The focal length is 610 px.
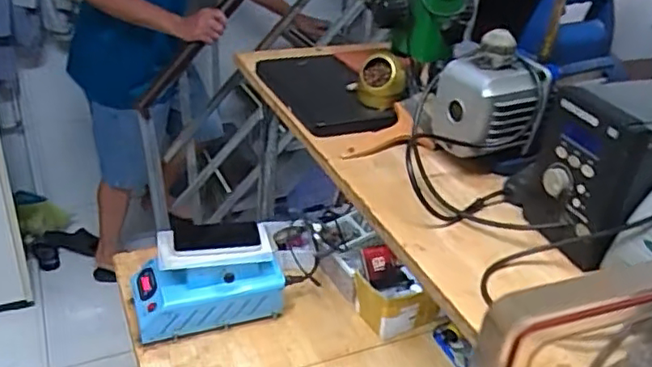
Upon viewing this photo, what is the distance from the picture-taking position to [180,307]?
1022mm

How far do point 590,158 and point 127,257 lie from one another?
3.011 ft

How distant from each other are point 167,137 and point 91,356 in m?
0.833

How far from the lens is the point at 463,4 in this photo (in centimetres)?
82.3

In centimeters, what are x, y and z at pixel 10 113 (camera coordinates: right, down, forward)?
(-130.8, -29.0, 252.3)

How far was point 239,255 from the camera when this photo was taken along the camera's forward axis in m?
1.035

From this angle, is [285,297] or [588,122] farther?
[285,297]

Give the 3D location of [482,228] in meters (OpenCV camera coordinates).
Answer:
(0.170, 0.049, 0.660)

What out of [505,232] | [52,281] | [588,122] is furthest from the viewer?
[52,281]

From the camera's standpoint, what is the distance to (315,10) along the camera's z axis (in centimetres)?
219.3

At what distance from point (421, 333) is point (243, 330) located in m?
0.321

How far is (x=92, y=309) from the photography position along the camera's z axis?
8.096 feet

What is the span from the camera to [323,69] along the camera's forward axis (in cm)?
110.7

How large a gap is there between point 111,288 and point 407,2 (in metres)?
1.993

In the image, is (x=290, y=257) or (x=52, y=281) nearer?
(x=290, y=257)

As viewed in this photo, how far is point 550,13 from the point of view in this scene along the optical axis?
2.356 feet

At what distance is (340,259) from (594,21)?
60.5 cm

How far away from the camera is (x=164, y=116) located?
6.996ft

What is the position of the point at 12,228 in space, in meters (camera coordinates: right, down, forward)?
(-1.279, 0.183, 2.481)

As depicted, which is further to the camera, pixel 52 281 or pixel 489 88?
pixel 52 281

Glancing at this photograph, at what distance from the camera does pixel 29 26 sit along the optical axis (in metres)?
2.579

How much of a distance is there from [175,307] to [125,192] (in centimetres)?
144.0

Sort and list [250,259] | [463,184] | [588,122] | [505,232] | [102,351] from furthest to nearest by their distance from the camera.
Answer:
[102,351] → [250,259] → [463,184] → [505,232] → [588,122]
